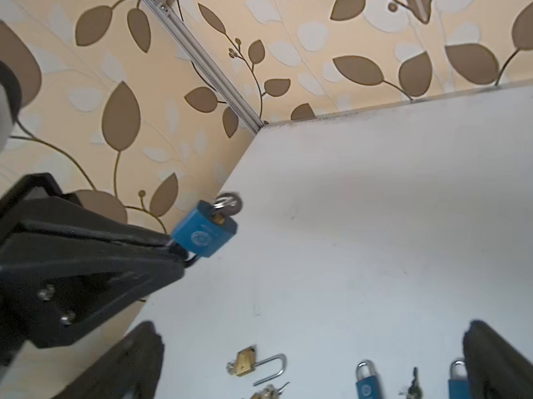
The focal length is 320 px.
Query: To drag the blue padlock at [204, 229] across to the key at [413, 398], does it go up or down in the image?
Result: down
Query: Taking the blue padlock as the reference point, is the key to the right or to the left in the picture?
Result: right
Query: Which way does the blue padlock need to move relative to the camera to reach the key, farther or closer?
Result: farther
